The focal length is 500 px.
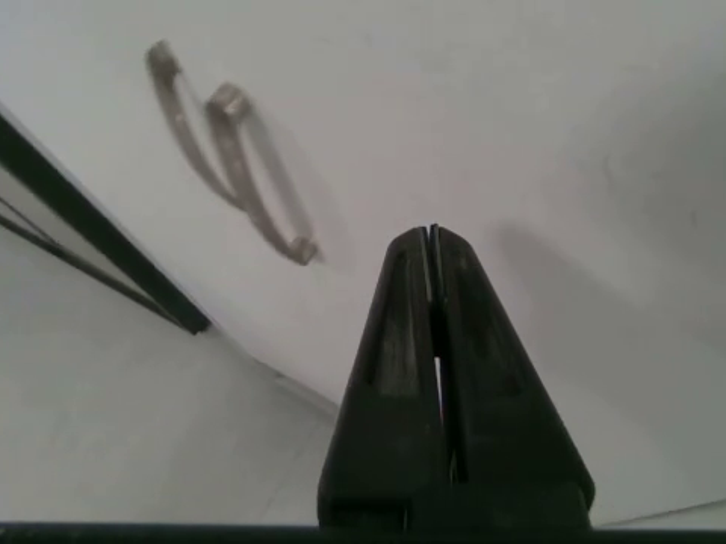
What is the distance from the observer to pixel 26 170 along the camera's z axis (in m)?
0.630

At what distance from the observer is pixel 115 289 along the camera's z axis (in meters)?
1.133

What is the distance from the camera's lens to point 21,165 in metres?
0.624

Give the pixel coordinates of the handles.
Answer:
[239, 159]

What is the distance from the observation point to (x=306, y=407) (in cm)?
91.6
